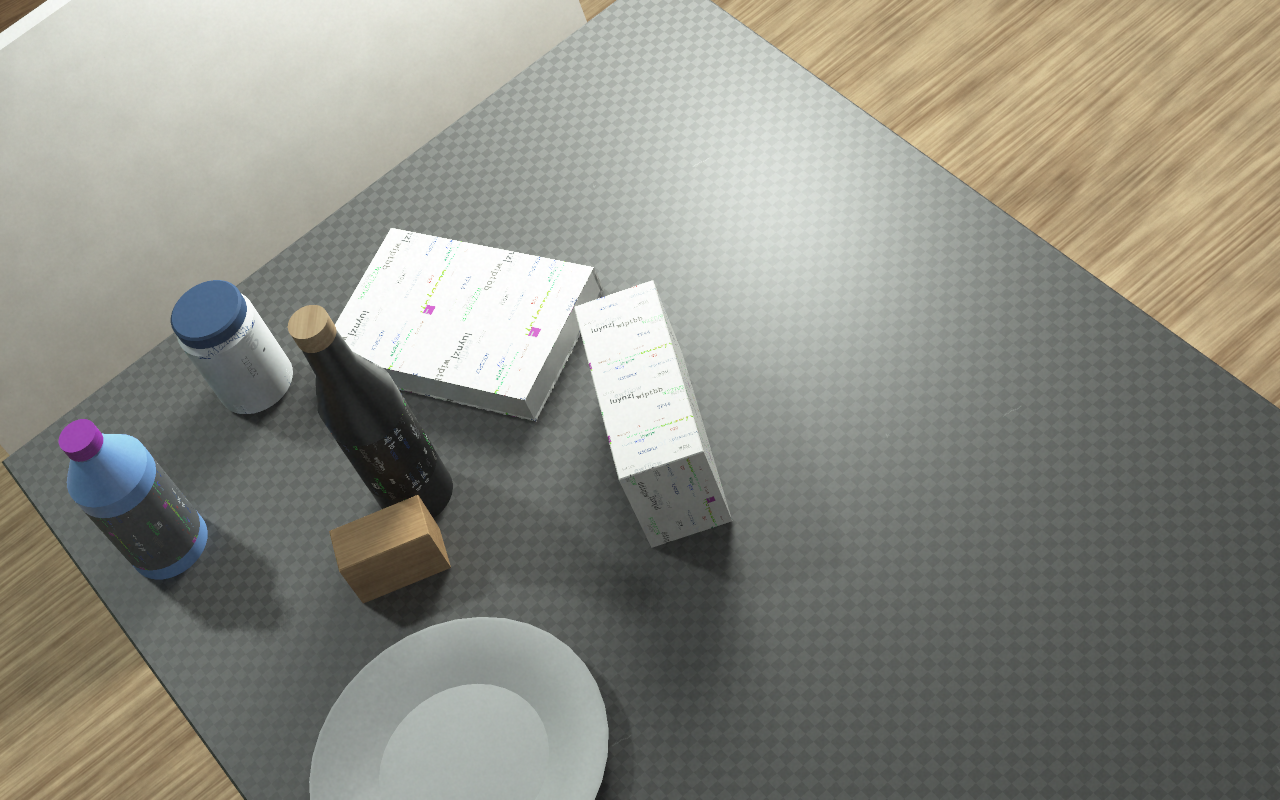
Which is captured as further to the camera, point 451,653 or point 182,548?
point 182,548

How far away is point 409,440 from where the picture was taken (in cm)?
153.2

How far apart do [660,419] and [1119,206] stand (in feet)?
3.735

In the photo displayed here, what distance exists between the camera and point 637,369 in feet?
4.945

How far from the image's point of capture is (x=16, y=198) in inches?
75.06

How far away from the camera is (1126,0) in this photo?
2.620 metres

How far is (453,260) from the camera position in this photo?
1707 millimetres

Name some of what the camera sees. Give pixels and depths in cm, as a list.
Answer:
- block (389, 549): 152.8 cm
- bottle (370, 417): 148.8 cm

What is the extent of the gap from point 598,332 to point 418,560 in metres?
0.221

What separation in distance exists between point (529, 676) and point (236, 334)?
1.259ft

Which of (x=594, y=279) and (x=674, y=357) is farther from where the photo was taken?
(x=594, y=279)

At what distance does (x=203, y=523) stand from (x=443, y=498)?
207mm

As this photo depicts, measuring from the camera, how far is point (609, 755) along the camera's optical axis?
4.731 feet

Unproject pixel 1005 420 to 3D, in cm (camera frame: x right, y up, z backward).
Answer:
(27.3, -1.5, -151.8)

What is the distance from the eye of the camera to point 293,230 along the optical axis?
2142mm

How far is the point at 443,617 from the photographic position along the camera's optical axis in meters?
1.544

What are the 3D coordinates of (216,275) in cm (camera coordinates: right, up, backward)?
(-44.0, 12.9, -211.2)

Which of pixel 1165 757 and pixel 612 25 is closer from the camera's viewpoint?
pixel 1165 757
